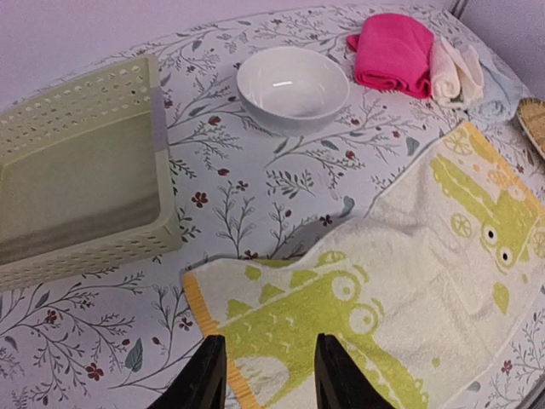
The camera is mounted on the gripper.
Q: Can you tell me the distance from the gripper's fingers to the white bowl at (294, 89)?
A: approx. 30.0 cm
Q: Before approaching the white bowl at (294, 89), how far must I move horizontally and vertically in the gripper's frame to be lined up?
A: right 2.8 cm / up 6.5 cm
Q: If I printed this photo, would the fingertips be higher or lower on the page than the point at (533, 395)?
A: higher
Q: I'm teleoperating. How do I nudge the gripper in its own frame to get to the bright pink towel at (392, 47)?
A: right 17.8 cm / up 13.5 cm / forward 35.7 cm
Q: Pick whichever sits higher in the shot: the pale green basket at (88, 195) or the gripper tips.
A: the pale green basket at (88, 195)
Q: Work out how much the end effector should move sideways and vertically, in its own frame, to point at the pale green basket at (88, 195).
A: left 20.7 cm / down 3.0 cm
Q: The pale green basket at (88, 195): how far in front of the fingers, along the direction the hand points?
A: approx. 19.7 cm
